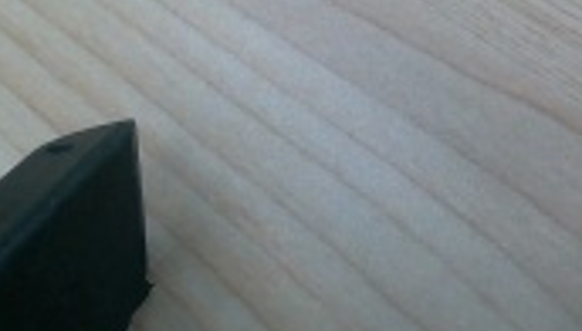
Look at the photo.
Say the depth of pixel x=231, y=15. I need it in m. 0.122 m
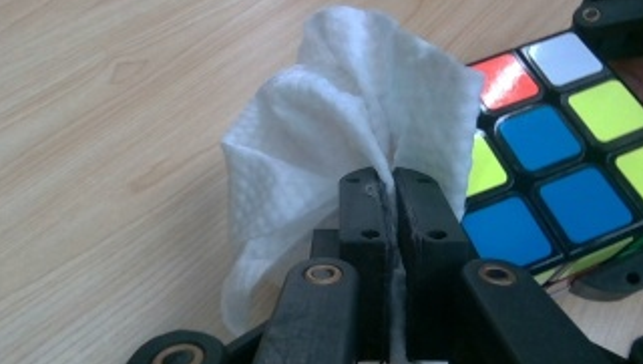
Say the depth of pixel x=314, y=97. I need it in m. 0.106 m
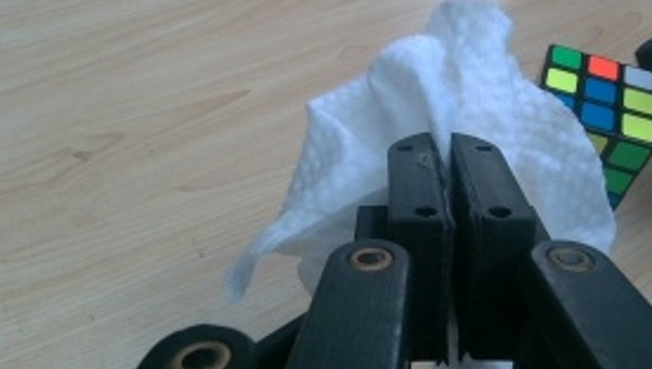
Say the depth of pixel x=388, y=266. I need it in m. 0.071 m
